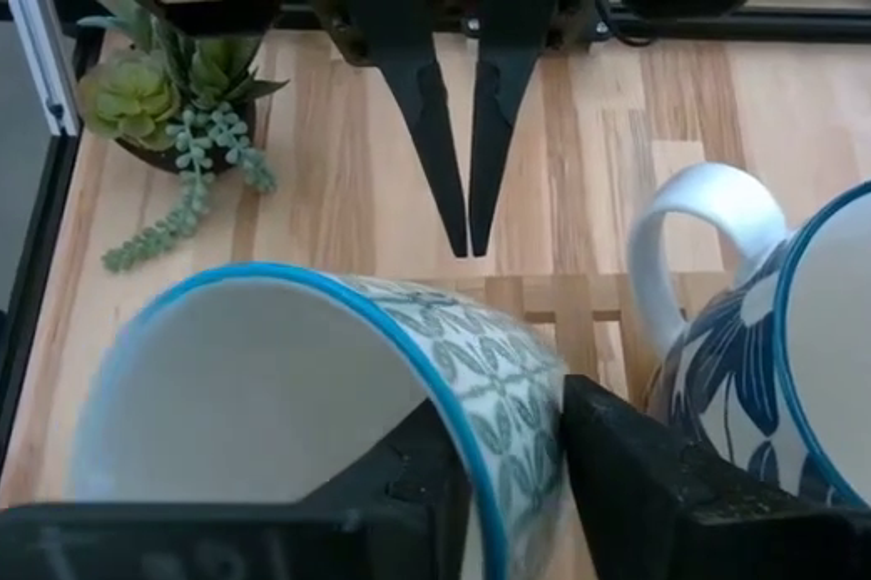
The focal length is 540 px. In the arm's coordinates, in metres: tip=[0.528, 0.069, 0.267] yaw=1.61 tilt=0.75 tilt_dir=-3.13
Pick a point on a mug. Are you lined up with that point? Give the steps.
Mug: at (280, 360)
Where the gripper would land if it went straight down: (521, 398)
Error right in the picture ≈ -0.052 m
Error up in the picture ≈ 0.010 m
Picture right, in the arm's axes = (cos(yaw), sin(yaw)) = (cos(1.61), sin(1.61)) = (-0.039, 0.999)
Picture up, in the arm's axes = (-sin(yaw), cos(yaw)) = (-0.999, -0.039)
Move = error right × picture right + error up × picture up = -0.052 × (-0.039, 0.999) + 0.010 × (-0.999, -0.039) = (-0.008, -0.052) m
Target = tip + move = (0.528, 0.069) + (-0.008, -0.052) = (0.520, 0.017) m
Length of the move = √((-0.008)² + (-0.052)²) = 0.053 m
Lined up (within 0.02 m)? 0.053 ≥ 0.02, so no
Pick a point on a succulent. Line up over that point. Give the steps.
Succulent: at (126, 91)
Where the gripper would land if it went straight down: (521, 398)
Error right in the picture ≈ -0.224 m
Error up in the picture ≈ 0.230 m
Picture right, in the arm's axes = (cos(yaw), sin(yaw)) = (cos(1.61), sin(1.61)) = (-0.039, 0.999)
Picture up, in the arm's axes = (-sin(yaw), cos(yaw)) = (-0.999, -0.039)
Move = error right × picture right + error up × picture up = -0.224 × (-0.039, 0.999) + 0.230 × (-0.999, -0.039) = (-0.221, -0.233) m
Target = tip + move = (0.528, 0.069) + (-0.221, -0.233) = (0.307, -0.164) m
Length of the move = √((-0.221)² + (-0.233)²) = 0.321 m
Already lined up (within 0.02 m)? 0.321 ≥ 0.02, so no
